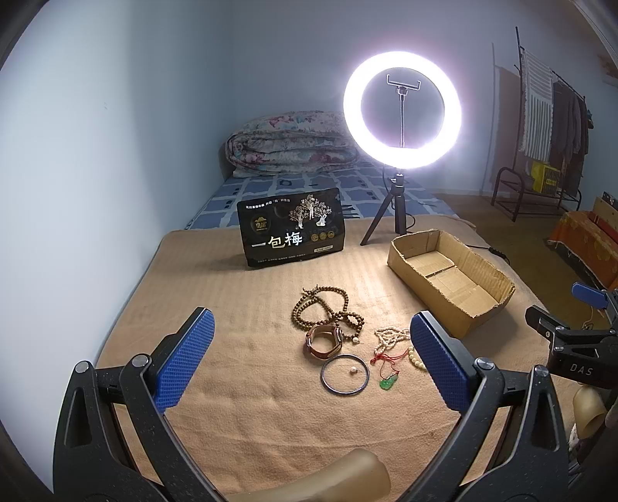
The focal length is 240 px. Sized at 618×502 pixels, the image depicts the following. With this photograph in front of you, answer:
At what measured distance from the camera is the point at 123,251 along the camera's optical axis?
1.426 feet

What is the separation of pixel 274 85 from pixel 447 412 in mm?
1760

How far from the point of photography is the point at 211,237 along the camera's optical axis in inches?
25.37

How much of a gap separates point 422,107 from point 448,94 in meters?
1.368

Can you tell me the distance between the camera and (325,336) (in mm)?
371

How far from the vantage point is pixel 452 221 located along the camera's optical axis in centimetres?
70.8

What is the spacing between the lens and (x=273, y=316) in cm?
41.2

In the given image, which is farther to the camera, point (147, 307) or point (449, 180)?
point (449, 180)

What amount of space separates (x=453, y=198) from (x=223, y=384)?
214.1cm

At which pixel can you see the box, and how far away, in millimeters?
[450,288], 435 millimeters

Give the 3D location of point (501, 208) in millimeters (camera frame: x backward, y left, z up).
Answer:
(-1621, -1729, 322)

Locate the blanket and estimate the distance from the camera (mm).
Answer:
(240, 309), 423 mm

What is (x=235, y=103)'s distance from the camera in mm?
1355

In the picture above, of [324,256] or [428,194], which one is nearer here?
[324,256]

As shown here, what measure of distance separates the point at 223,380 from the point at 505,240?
5.639 ft

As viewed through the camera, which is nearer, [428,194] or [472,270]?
[472,270]

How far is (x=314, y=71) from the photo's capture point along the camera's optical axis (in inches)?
51.28

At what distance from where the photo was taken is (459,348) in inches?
2.85

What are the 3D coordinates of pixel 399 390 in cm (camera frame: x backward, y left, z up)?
(-27.4, -12.7, -20.8)
